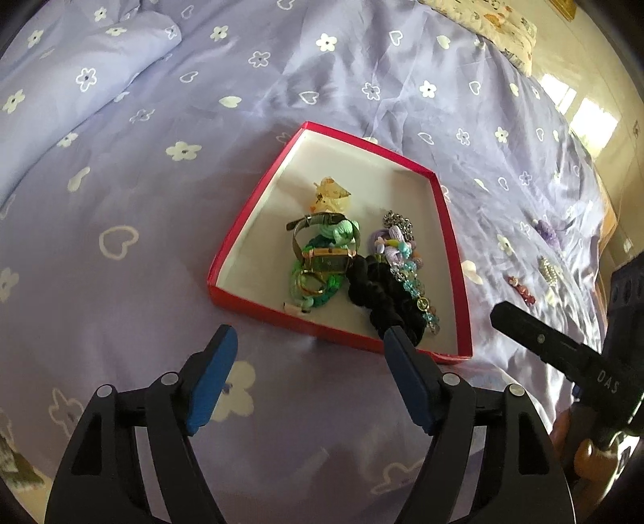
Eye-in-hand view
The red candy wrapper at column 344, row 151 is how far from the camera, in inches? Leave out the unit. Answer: not visible
If I'm looking through this camera, how far away is point column 302, row 275, in inches? Leave out the unit. Answer: 7.3
Judge whether point column 160, row 104 lies more than 8.4 inches away from the camera. Answer: yes
Tell me how far into the scene the red box at column 250, row 226 sits, measured from the camera. I need it in inches. Leave out the unit. Answer: 8.4
Is there a purple bedspread in this image? Answer: yes
